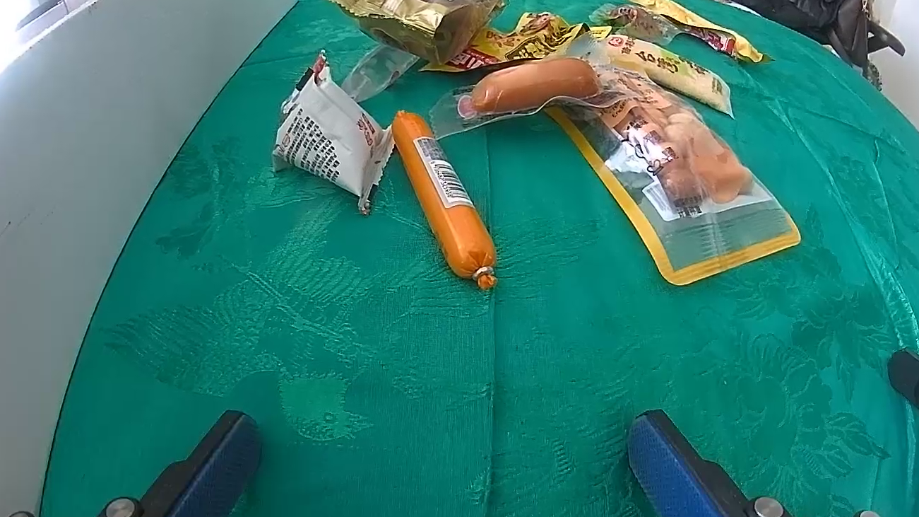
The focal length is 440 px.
the orange sausage stick_width: 1.6 centimetres
proximity winner the orange sausage stick vs the long yellow packet near (x=660, y=6): the orange sausage stick
